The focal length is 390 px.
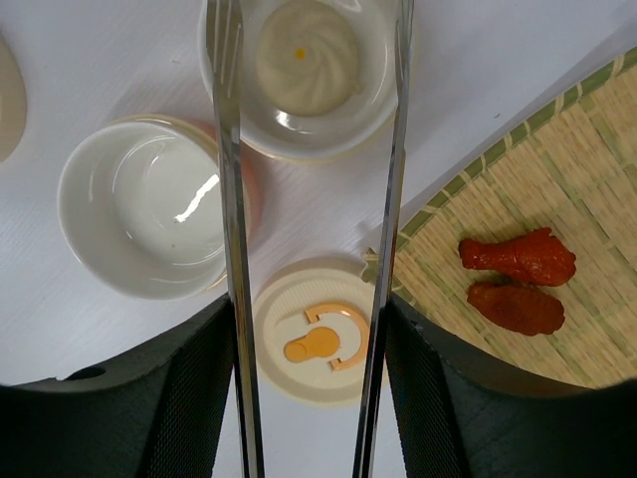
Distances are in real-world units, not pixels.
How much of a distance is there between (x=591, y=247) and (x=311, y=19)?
0.232m

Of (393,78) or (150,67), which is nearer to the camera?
(393,78)

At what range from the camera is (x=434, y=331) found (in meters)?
0.101

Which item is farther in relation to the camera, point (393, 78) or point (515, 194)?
point (515, 194)

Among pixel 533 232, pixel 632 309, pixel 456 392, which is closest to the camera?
pixel 456 392

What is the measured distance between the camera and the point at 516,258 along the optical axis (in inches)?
9.70

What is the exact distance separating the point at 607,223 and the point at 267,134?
229 mm

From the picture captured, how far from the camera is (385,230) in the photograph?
267mm

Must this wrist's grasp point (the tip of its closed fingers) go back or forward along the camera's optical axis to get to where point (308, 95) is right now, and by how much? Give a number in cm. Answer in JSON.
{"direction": "forward", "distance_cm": 6.2}

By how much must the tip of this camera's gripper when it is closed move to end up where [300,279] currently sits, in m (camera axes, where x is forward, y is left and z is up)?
(0.125, 0.009, -0.006)

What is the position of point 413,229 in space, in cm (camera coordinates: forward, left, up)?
(25.6, -6.2, 0.8)

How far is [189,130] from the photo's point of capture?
0.219m

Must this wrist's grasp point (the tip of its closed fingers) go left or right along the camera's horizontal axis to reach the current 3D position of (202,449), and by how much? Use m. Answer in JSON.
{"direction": "left", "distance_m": 0.025}

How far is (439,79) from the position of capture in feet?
0.795

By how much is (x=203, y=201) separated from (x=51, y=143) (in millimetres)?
119

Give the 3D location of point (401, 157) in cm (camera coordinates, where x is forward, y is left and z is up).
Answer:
(25.6, -5.5, 5.5)

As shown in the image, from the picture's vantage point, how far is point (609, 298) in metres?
0.271

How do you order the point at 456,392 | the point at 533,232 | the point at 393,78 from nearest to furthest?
the point at 456,392 → the point at 393,78 → the point at 533,232

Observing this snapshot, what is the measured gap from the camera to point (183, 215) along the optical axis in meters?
0.269

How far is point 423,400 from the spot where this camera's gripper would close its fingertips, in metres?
0.067

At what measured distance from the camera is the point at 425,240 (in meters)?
0.261

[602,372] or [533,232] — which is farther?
[602,372]

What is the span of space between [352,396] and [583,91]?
0.833ft

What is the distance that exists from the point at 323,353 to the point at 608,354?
208 millimetres

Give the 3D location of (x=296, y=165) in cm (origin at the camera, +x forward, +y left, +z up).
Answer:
(26.5, 1.5, 5.2)

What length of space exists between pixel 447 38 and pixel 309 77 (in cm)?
9.6

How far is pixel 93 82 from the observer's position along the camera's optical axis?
10.18 inches
